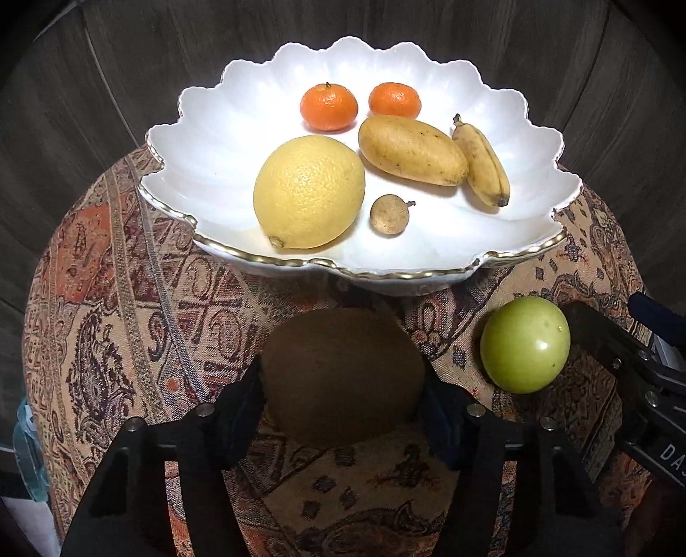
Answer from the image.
- How distant is the kiwi located at x=343, y=372 from the bowl located at x=206, y=128?
- 19.3 cm
- Relative to the camera, is the bowl located at x=206, y=128 nearer than the kiwi located at x=343, y=372? Return a boolean.
- false
- I'm wondering how far the point at x=468, y=160 is from the point at x=449, y=302.
- 9.9 cm
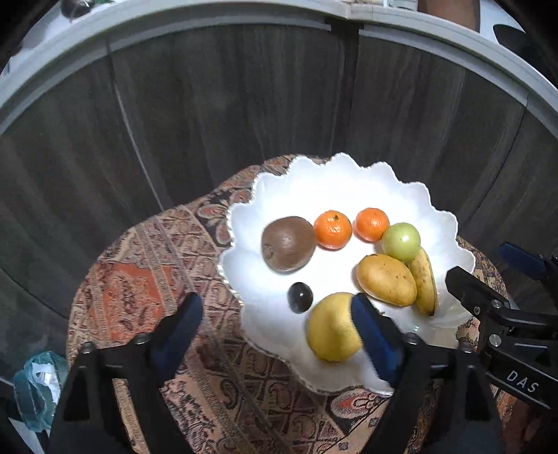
- How distant is the brown kiwi-like fruit located at x=288, y=243 from the white scalloped plate located at x=345, y=182?
- 14.2 cm
- Relative to the camera, is the point at x=289, y=346 nearer than the banana located at x=424, y=281? Return a boolean.
- true
- I'm wondering how far the dark plum located at x=299, y=297 is from the green apple located at x=400, y=241.
- 12.6 cm
